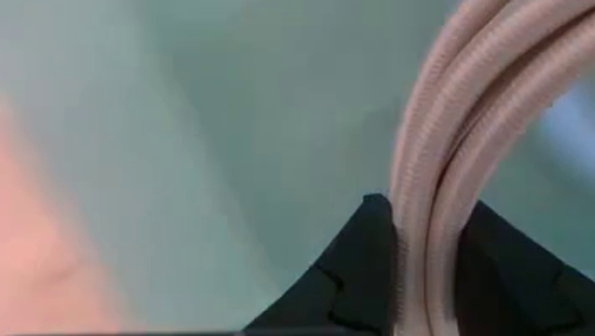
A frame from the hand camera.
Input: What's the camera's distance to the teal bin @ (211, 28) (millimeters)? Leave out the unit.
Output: 176
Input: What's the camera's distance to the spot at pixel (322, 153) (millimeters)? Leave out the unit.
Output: 187
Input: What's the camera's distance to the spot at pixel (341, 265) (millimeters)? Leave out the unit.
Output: 77
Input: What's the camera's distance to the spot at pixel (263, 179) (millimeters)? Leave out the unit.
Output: 193
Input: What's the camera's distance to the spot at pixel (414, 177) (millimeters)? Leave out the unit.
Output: 86
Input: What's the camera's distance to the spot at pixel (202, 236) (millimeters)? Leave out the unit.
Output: 203
